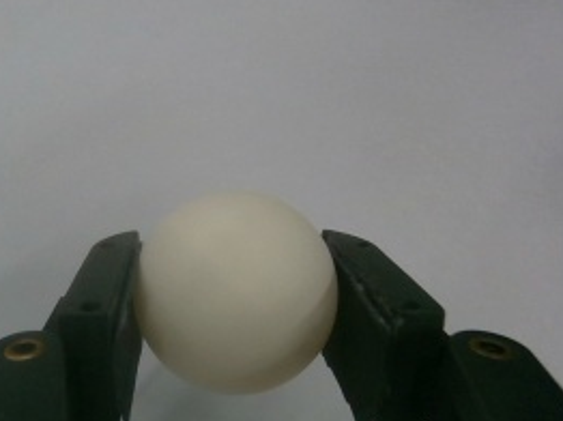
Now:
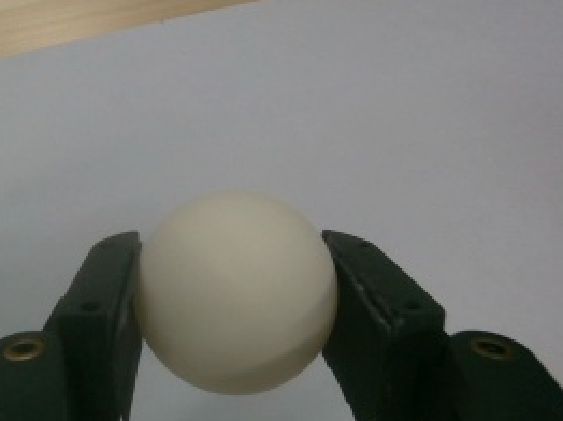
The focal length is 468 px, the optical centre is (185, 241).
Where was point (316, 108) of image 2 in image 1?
[46, 102]
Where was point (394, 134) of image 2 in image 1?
[163, 123]
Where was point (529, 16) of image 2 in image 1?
out of view
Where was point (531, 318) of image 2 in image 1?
hidden
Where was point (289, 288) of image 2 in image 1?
moved
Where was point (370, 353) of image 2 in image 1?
on the gripper
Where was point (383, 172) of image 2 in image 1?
[141, 187]
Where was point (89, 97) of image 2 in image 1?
out of view
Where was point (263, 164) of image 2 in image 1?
out of view
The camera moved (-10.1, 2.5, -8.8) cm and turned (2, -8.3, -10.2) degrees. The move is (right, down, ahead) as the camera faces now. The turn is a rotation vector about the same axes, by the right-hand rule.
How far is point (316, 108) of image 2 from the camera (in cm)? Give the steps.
Same point in image 1: (46, 102)
Lens distortion: small
Without the rotation = (46, 102) rotated by (-2, 8.3, 10.2) degrees = (142, 108)
Parallax in x = 142 − 316 = -174 px
Pixels from centre = 142 − 185 = -43 px
Depth = (focal length × move right − pixels from centre × move ahead) ÷ parallax = (468 × (-10.1) − (-43) × (-8.8)) ÷ (-174) = (-4726.8 − 378.4) ÷ (-174) = -5105.2 ÷ (-174) = 29.3 cm
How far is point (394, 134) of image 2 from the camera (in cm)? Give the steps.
Same point in image 1: (163, 123)
Lens distortion: small
Without the rotation = (163, 123) rotated by (-2, 8.3, 10.2) degrees = (250, 143)
Parallax in x = 250 − 394 = -144 px
Pixels from centre = 250 − 185 = 65 px
Depth = (focal length × move right − pixels from centre × move ahead) ÷ parallax = (468 × (-10.1) − 65 × (-8.8)) ÷ (-144) = (-4726.8 − (-572)) ÷ (-144) = -4154.8 ÷ (-144) = 28.9 cm
